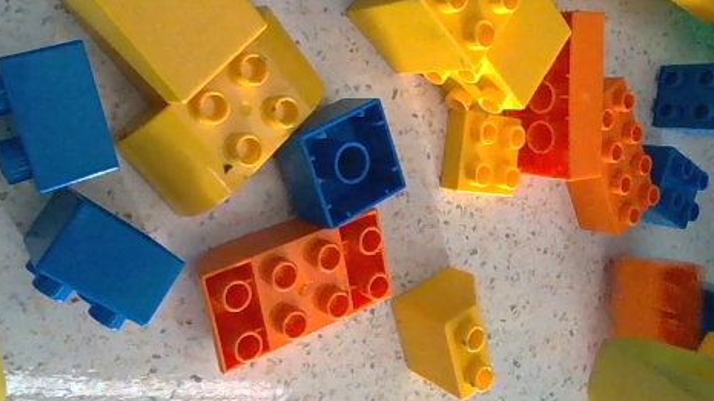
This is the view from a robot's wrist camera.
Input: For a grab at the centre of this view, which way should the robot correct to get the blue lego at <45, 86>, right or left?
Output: left
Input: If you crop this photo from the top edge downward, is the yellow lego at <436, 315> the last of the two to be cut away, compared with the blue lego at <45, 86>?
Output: yes
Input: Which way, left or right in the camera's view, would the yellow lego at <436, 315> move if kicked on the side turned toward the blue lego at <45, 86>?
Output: right
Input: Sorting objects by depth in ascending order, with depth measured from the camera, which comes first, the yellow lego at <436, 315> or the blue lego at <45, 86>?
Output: the blue lego
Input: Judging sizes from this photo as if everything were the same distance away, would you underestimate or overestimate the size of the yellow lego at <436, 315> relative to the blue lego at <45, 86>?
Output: underestimate
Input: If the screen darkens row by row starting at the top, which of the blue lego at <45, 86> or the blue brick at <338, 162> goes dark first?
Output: the blue lego
